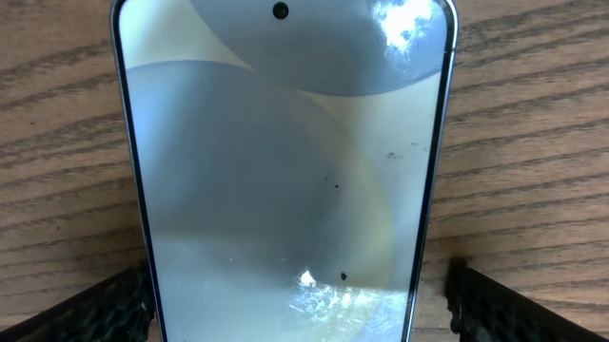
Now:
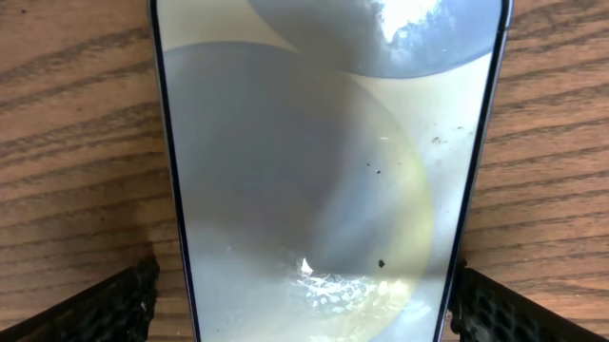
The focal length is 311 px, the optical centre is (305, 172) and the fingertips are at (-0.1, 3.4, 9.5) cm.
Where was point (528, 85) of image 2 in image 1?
[466, 99]
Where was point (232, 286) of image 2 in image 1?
[203, 297]
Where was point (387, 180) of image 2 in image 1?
[346, 193]
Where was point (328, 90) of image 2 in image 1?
[283, 107]
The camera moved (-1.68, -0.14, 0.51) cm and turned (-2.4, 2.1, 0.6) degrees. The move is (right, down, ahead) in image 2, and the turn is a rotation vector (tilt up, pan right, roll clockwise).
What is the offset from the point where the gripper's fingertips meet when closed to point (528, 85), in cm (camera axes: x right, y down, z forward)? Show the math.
Match in image 1: (466, 99)
Lens distortion: small
Without the rotation = (466, 99) rotated by (2.4, -2.1, -0.6) degrees = (453, 85)
Disparity in x = 453 - 528 = -75 px
Pixels from centre = 453 - 305 = 148 px
Depth = (focal length * move right - pixels from centre * move ahead) / disparity = (311 * (-1.68) - 148 * 0.51) / (-75) = (-522.48 - 75.48) / (-75) = -597.96 / (-75) = 8.0 cm
Right of the camera = (x - centre x) * depth / focal length = (528 - 305) * 8.0 / 311 = 5.7 cm
Down from the camera = (y - centre y) * depth / focal length = (85 - 172) * 8.0 / 311 = -2.2 cm
From the fingertips = (right, down, depth) - fingertips = (5.7, -2.2, 8.0) - (-0.1, 3.4, 9.5) = (5.8, -5.6, -1.5) cm
Is that point where the fingertips would close? no
